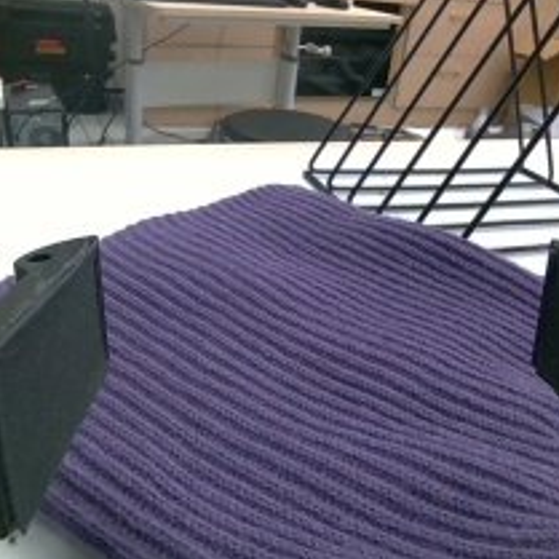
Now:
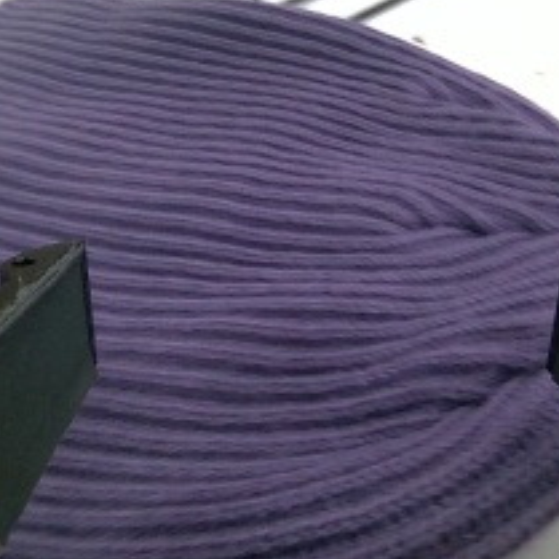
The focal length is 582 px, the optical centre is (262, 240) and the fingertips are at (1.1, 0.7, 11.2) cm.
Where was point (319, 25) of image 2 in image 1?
[513, 271]
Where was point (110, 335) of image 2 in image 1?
[310, 430]
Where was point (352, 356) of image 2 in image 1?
[506, 515]
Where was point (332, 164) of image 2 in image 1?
[509, 373]
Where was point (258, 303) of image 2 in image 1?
[433, 447]
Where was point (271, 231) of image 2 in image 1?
[450, 402]
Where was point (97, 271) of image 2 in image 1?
[304, 384]
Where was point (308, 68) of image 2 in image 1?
[498, 300]
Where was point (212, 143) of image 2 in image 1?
[412, 326]
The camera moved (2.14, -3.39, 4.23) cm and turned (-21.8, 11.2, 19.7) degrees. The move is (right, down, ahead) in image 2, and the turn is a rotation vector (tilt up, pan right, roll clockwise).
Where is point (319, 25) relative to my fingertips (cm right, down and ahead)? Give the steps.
In image 1: (513, 271)
Lens distortion: small
With the camera's turn undone = (513, 271) rotated by (21.8, -11.2, -19.7) degrees = (359, -20)
Shift in y = -20 - 25 = -45 px
Pixels from centre = -20 - 240 = -260 px
Depth = (focal length · move down - pixels from centre · move ahead) / shift = (582 · (-3.39) - (-260) · 4.23) / (-45) = (-1972.98 - (-1099.8)) / (-45) = -873.18 / (-45) = 19.4 cm
Right of the camera = (x - centre x) · depth / focal length = (319 - 262) · 19.4 / 582 = 1.9 cm
Down from the camera = (y - centre y) · depth / focal length = (25 - 240) · 19.4 / 582 = -7.2 cm
Offset = (right, down, depth) - fingertips = (1.9, -7.2, 19.4) - (1.1, 0.7, 11.2) = (0.8, -7.9, 8.2) cm
If I closed now, would that point be between the fingertips? no
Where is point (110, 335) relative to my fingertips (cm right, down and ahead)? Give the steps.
In image 1: (310, 430)
Lens distortion: small
With the camera's turn undone = (310, 430) rotated by (21.8, -11.2, -19.7) degrees = (218, 199)
Shift in y = 199 - 335 = -136 px
Pixels from centre = 199 - 240 = -41 px
Depth = (focal length · move down - pixels from centre · move ahead) / shift = (582 · (-3.39) - (-41) · 4.23) / (-136) = (-1972.98 - (-173.43)) / (-136) = -1799.55 / (-136) = 13.2 cm
Right of the camera = (x - centre x) · depth / focal length = (110 - 262) · 13.2 / 582 = -3.4 cm
Down from the camera = (y - centre y) · depth / focal length = (335 - 240) · 13.2 / 582 = 2.2 cm
Offset = (right, down, depth) - fingertips = (-3.4, 2.2, 13.2) - (1.1, 0.7, 11.2) = (-4.5, 1.5, 2.0) cm
If I closed now, would that point be between the fingertips? no
